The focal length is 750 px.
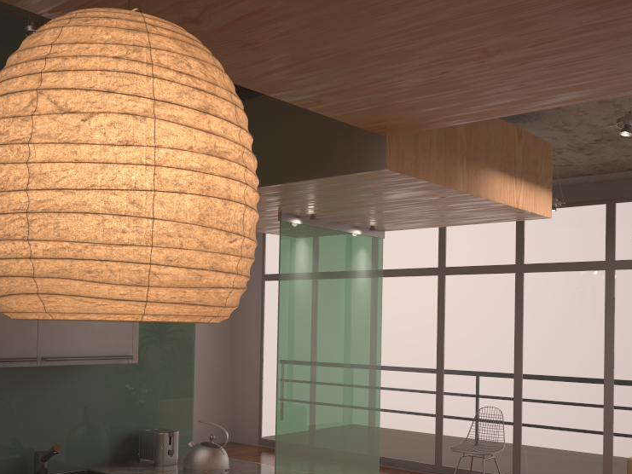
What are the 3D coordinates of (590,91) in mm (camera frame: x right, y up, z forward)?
(1186, 626, 3262)

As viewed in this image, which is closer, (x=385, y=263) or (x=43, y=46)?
(x=43, y=46)

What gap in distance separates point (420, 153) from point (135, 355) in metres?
1.99

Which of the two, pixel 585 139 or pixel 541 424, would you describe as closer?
pixel 585 139

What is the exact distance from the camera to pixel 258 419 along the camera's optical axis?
35.4 feet

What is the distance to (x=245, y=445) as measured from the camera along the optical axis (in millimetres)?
10770

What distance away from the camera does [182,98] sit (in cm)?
104

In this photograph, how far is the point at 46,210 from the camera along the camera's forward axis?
97cm

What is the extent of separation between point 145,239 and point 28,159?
18 cm

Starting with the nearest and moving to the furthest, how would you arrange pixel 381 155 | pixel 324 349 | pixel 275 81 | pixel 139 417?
pixel 275 81 → pixel 381 155 → pixel 139 417 → pixel 324 349

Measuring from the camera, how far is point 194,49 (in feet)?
3.65

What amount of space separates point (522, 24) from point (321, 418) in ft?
13.4

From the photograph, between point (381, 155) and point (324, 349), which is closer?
point (381, 155)

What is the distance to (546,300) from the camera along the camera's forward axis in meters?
8.04

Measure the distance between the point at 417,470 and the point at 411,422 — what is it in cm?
58

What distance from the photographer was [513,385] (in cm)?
817

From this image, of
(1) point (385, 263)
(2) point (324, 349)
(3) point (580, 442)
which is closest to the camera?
(2) point (324, 349)

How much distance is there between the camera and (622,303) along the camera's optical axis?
7.49 metres

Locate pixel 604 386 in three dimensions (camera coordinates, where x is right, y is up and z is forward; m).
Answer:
(2.97, -1.53, 7.49)

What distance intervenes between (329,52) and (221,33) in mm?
413

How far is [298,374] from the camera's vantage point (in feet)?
19.1

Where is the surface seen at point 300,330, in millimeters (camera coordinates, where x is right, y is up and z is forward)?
(-120, -732, 5875)

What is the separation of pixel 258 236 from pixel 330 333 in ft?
16.9
